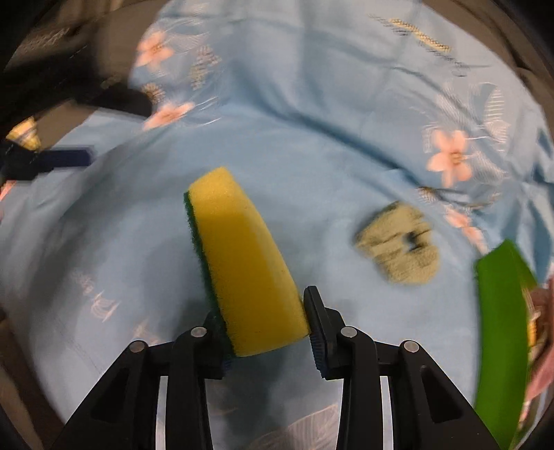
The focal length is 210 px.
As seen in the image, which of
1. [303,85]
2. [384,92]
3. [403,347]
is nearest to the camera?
[403,347]

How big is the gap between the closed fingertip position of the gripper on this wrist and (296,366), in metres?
0.057

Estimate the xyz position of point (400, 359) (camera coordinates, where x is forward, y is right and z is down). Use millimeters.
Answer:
(62, 48, 47)

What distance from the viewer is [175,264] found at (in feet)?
0.534

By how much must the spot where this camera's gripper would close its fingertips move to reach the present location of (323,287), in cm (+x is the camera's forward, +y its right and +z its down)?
(4.1, 3.9, 0.6)

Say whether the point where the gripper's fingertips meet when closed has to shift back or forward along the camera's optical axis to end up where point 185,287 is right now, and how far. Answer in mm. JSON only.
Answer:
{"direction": "forward", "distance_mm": 24}

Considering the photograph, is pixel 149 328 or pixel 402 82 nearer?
pixel 149 328

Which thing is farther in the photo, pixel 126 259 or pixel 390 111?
pixel 390 111

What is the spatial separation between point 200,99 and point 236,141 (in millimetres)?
201

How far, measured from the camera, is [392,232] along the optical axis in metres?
0.182

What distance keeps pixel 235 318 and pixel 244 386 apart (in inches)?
2.79

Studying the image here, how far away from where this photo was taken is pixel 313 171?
0.263 metres

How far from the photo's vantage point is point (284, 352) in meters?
0.136

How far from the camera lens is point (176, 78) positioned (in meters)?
0.327

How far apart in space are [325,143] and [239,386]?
338mm

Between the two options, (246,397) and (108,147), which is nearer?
(246,397)

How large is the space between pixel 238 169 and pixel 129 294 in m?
0.182

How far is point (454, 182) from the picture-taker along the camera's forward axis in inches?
10.06

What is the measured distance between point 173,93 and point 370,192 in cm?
44.5

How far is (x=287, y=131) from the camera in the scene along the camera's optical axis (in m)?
0.325

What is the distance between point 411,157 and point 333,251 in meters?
0.234

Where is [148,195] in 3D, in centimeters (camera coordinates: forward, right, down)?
(20.1, -13.9, -4.5)

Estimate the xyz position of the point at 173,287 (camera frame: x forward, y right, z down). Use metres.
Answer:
(0.152, -0.080, 0.040)

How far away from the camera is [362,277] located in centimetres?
18.0

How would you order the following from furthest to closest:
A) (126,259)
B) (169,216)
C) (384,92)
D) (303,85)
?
(303,85) > (384,92) > (169,216) > (126,259)

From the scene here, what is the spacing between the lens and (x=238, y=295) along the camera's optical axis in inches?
3.57

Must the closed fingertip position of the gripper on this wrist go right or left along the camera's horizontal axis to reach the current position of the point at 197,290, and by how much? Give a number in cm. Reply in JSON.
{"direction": "left", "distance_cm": 6.1}
